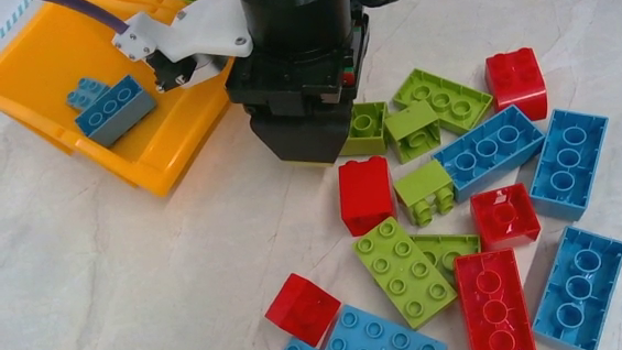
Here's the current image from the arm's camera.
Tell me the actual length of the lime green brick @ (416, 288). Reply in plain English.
I make the lime green brick @ (416, 288) about 6.3 centimetres.
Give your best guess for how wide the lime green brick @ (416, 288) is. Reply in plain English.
Around 3.1 centimetres across.
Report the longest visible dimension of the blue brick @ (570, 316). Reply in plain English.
It's about 6.6 centimetres long.
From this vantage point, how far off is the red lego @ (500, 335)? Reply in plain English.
The depth is 22.5 centimetres.
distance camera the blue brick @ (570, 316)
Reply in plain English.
It's roughly 22.8 centimetres from the lens.
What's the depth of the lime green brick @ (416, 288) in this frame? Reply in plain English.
Approximately 24.6 centimetres.
